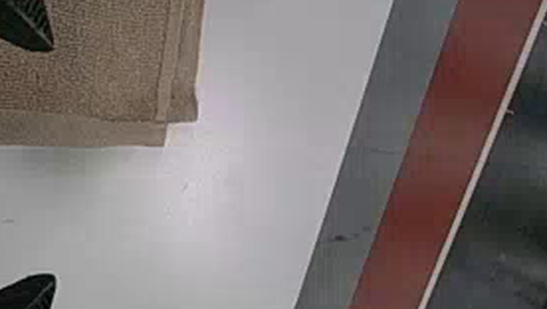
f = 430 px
What is the true 3D distance from the surface at x=280, y=40 to the surface at x=512, y=246?
~403.7 cm
How far would I have to move to get from the surface at x=252, y=145 to the surface at x=514, y=226 in a straight line?
~382.0 cm
Tell me: the surface at x=149, y=16 or the surface at x=280, y=40, which is nearer the camera?
the surface at x=149, y=16
If you measured straight from the surface at x=149, y=16 to the surface at x=161, y=268 with a ruler, what would you get?
~17.2 cm
Can you tell how far the surface at x=512, y=246 is from the camera?
~374.2 cm
Which one is deeper in the image, the surface at x=161, y=268 or the surface at x=4, y=197?
the surface at x=161, y=268
Report the depth value at the surface at x=252, y=145.
~31.8 cm
Tell me the distance from the camera to the surface at x=514, y=226.
~358.6 cm
